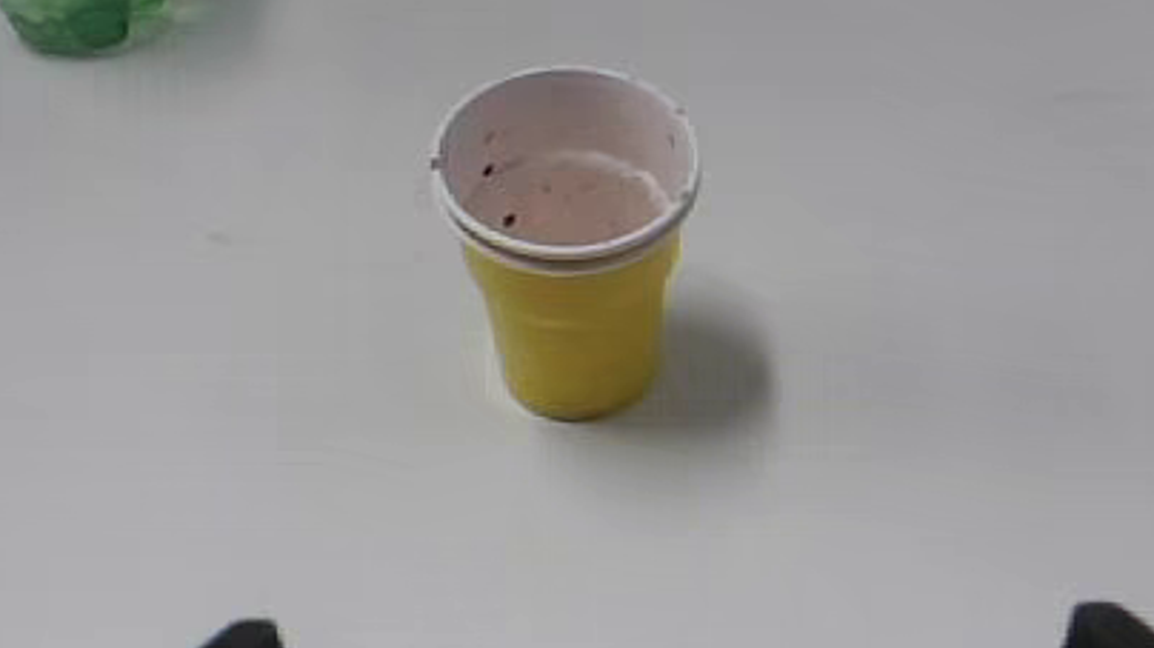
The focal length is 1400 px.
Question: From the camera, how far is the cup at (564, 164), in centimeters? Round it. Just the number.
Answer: 40

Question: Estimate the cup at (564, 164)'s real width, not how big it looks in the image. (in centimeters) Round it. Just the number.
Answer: 6

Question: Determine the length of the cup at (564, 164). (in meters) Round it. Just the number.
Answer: 0.09

